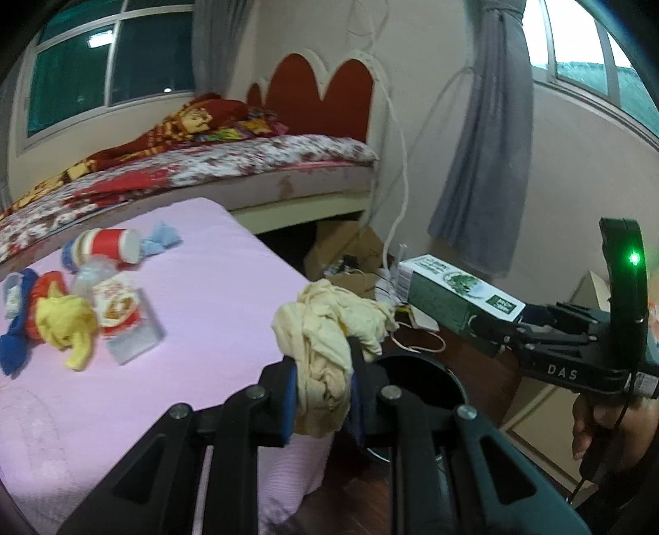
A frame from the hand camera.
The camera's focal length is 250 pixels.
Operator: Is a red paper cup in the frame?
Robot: yes
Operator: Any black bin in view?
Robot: yes
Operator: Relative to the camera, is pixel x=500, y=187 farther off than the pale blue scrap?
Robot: yes
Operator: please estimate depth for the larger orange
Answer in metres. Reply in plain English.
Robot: I don't see the larger orange anywhere in the frame.
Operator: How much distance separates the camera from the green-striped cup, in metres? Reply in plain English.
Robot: I can't spot any green-striped cup.
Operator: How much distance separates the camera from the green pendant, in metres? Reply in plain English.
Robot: No green pendant in view, so I can't say.
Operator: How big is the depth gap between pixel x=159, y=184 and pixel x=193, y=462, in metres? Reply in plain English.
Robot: It's 0.46 m farther away.
